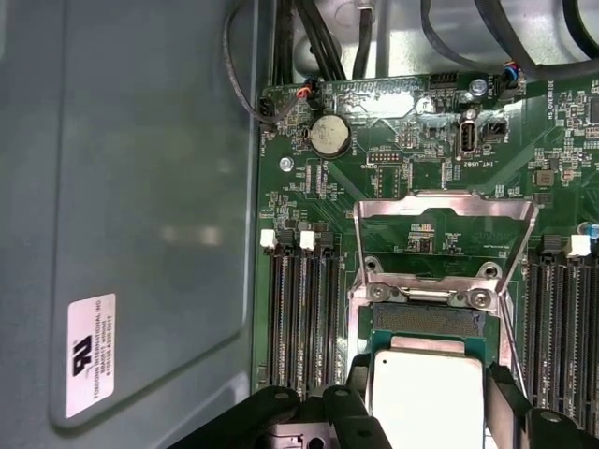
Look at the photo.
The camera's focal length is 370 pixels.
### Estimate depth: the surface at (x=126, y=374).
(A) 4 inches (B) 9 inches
(A) 4 inches

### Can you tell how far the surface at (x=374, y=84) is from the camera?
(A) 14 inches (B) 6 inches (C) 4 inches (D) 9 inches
(B) 6 inches

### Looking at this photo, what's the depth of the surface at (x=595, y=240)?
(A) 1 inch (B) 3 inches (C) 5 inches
(C) 5 inches

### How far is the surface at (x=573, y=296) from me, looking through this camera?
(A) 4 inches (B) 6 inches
(B) 6 inches

